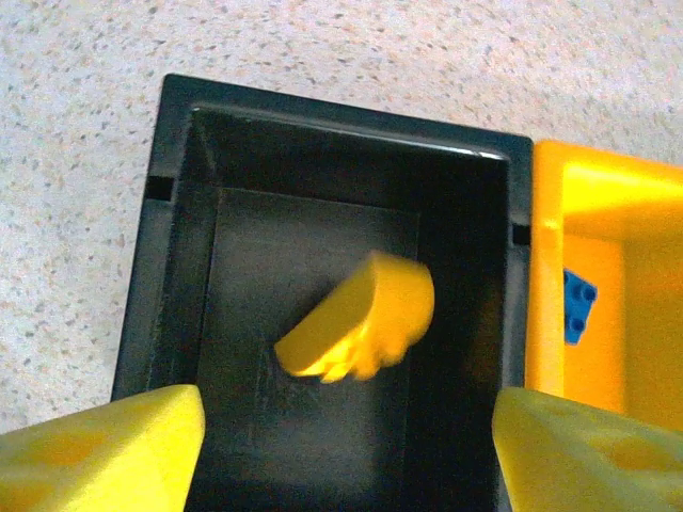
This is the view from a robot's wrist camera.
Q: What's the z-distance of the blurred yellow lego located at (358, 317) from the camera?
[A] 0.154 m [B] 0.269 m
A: [A] 0.154 m
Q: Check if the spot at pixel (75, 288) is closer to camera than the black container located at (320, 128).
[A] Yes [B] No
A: [B] No
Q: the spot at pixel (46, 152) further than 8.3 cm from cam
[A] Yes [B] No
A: [A] Yes
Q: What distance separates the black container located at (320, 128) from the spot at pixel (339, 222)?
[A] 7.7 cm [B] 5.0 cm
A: [A] 7.7 cm
